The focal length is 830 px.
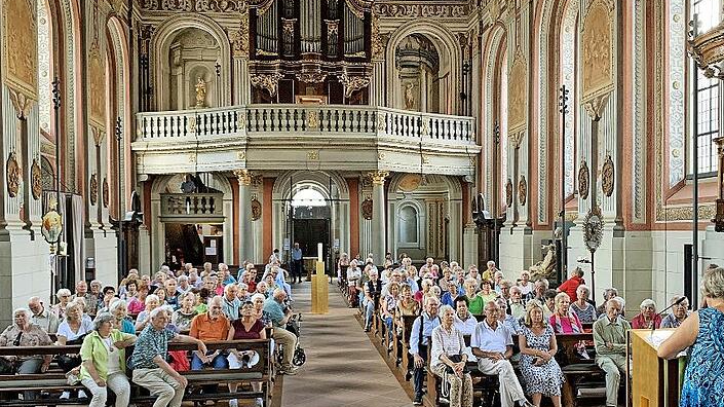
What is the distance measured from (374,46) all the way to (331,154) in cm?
391

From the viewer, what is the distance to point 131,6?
76.9ft

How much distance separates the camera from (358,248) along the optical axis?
26245mm

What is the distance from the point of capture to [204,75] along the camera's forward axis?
2643 centimetres

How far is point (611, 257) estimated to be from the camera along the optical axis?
14.1 meters

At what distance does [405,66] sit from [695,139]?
21145 millimetres

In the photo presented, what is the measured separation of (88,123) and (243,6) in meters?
7.73

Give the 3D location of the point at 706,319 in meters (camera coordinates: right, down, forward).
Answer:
(2.02, 0.68, 4.88)

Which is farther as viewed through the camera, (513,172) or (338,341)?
(513,172)

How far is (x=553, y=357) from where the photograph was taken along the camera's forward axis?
9.30 metres

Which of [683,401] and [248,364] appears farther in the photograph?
[248,364]

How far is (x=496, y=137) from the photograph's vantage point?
22900mm

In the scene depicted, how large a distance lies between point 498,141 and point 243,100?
7844 millimetres

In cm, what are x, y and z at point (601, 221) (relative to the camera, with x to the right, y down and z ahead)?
(427, 32, 1484)

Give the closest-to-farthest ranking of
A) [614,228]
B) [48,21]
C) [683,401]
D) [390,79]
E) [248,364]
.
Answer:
1. [683,401]
2. [248,364]
3. [614,228]
4. [48,21]
5. [390,79]

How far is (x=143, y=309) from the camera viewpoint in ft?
41.5

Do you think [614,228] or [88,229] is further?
[88,229]

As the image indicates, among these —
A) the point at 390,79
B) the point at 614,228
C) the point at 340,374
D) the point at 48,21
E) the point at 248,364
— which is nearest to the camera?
the point at 248,364

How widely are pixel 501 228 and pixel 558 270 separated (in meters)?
5.13

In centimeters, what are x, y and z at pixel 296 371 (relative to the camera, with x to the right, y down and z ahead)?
(-97, 248, 1226)

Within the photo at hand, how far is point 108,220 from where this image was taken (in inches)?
814

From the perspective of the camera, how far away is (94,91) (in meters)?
19.8

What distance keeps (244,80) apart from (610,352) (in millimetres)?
17868
